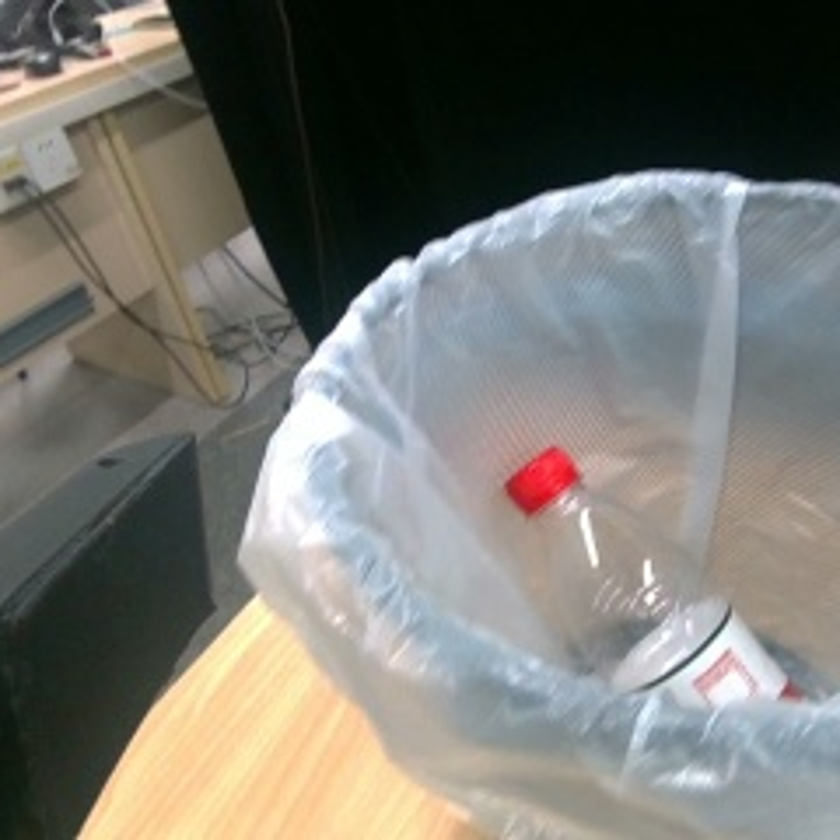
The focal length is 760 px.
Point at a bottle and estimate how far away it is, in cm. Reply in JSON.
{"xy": [659, 638], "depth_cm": 29.9}
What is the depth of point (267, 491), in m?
0.197
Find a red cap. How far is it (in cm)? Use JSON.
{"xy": [547, 477], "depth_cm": 32.7}
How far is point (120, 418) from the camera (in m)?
1.809
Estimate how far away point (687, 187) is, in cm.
29.7
